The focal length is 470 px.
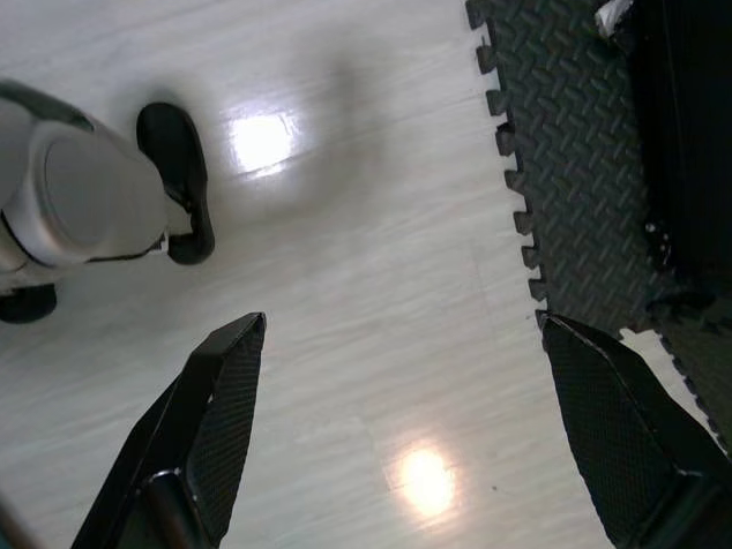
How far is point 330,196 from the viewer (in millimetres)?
608

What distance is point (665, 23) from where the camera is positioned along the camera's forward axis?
1.752 feet

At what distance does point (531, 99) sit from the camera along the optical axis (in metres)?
0.58

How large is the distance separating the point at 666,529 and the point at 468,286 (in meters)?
0.60

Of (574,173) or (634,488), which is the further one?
(574,173)

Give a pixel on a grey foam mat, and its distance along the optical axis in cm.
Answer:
(575,158), 61.7 cm

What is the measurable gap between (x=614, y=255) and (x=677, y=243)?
0.273 ft

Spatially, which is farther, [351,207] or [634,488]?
[351,207]

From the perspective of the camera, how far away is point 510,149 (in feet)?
1.97

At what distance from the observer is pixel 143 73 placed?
1.745 ft

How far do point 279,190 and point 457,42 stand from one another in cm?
28.3

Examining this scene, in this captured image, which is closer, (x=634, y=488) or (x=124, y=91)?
(x=634, y=488)

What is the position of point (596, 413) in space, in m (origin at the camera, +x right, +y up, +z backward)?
(0.043, -0.026, -0.087)

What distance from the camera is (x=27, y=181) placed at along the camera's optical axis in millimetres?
205

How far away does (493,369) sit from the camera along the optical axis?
0.71 meters

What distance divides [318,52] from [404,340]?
0.40 metres

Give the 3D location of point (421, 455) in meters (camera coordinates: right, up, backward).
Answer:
(0.088, -0.286, -0.743)

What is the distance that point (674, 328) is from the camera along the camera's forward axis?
69.9 centimetres
